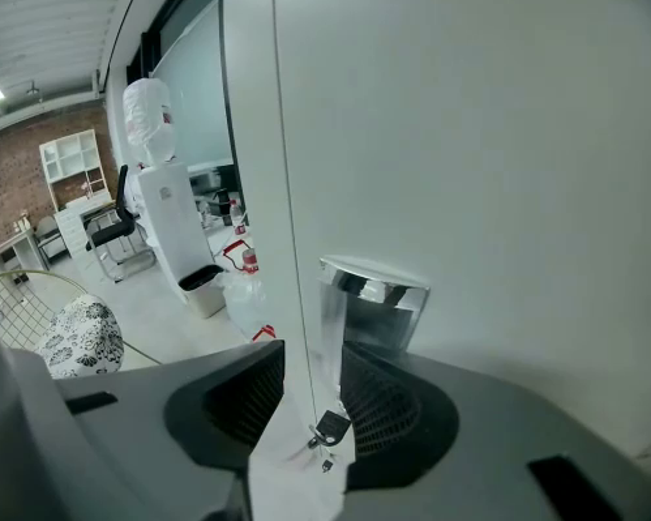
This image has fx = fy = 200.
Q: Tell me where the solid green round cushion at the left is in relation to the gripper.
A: The round cushion is not solid green; it is white with a black floral pattern, and it sits beyond the gripper's left side.
Q: Estimate depth: the chrome recessed handle @ [371, 299]. Tell me briefly.
A: 8.9 centimetres.
Q: What's the distance to point [303, 189] from the camera position? Tell me briefly.
A: Roughly 6.9 centimetres from the viewpoint.
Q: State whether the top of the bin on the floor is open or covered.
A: Open at the top
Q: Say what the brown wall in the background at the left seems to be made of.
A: It seems to be made of brick.
Q: Measure the straight-line distance from the chrome recessed handle @ [371, 299] to the spot @ [325, 427]. Tell me briefly.
A: Roughly 13.3 centimetres in a straight line.
